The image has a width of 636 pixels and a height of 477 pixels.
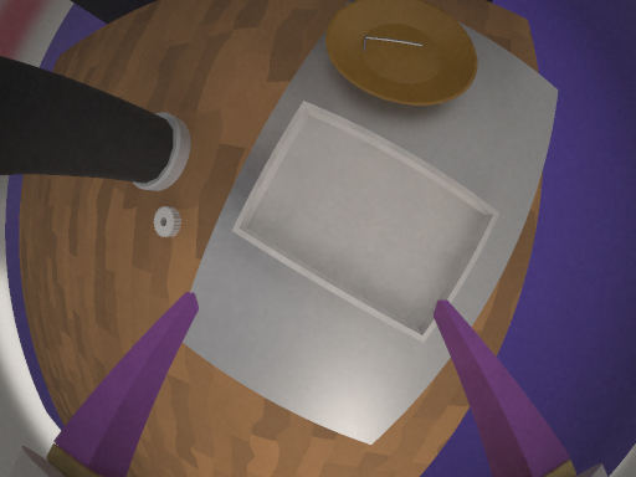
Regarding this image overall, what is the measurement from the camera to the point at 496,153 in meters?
0.19

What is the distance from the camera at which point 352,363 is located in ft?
0.73

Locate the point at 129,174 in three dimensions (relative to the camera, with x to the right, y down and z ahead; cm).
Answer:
(-17.6, -6.0, 18.6)

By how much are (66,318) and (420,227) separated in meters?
0.64

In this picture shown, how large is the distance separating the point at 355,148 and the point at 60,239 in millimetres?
532

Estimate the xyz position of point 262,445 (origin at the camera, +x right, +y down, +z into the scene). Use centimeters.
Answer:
(-7.3, 27.5, 25.1)

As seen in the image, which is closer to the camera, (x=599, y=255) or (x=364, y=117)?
(x=364, y=117)

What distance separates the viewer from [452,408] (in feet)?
0.69

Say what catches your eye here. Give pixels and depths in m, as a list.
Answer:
- gear [172,221]: 0.232 m
- tray [365,219]: 0.210 m
- hex key [383,39]: 0.191 m
- plate [398,61]: 0.194 m

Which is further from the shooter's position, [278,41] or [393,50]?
[278,41]

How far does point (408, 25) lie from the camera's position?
187mm

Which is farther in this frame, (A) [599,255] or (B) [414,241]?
(A) [599,255]

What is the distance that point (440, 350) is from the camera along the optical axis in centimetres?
20.9

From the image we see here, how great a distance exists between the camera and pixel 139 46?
24.7 cm

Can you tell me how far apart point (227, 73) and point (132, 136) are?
12.9 cm

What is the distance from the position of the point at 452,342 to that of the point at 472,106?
0.732ft

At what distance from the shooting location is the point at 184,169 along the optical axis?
0.24m

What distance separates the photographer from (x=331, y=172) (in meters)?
0.21
